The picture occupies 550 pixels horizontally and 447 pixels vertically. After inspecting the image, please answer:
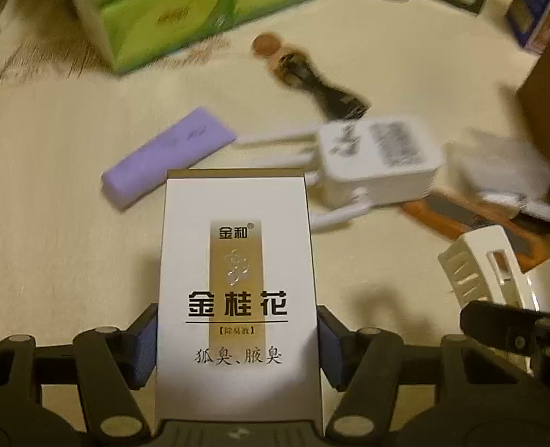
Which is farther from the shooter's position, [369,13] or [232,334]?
[369,13]

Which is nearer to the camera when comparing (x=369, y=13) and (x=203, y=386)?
(x=203, y=386)

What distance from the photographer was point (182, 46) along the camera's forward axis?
0.36 meters

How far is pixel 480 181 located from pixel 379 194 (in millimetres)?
101

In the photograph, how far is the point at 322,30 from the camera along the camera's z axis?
39.8 centimetres

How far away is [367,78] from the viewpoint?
36.7 cm

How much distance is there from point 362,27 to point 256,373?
0.41m

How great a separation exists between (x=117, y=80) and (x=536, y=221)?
0.41m

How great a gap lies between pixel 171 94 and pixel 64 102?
0.345 feet

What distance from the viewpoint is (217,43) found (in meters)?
0.37

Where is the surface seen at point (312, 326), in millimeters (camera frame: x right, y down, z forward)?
(13, 35, 134)

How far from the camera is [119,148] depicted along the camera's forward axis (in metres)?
0.30

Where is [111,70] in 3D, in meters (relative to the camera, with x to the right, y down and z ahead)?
(-0.158, -0.150, 0.344)

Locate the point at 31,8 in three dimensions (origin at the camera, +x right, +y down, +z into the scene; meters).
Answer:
(-0.313, -0.283, 0.390)

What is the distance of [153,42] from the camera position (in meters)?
0.33

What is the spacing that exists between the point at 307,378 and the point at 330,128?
0.20 meters

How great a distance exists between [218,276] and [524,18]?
0.58m

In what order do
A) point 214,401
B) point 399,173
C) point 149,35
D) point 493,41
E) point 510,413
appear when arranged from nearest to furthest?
1. point 510,413
2. point 214,401
3. point 399,173
4. point 149,35
5. point 493,41

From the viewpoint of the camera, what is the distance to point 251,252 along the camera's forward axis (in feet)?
0.47

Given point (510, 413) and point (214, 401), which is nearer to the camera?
point (510, 413)

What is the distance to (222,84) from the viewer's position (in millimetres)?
344

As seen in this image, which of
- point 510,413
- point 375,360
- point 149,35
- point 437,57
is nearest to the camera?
point 510,413

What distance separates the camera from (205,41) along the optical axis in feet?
1.22
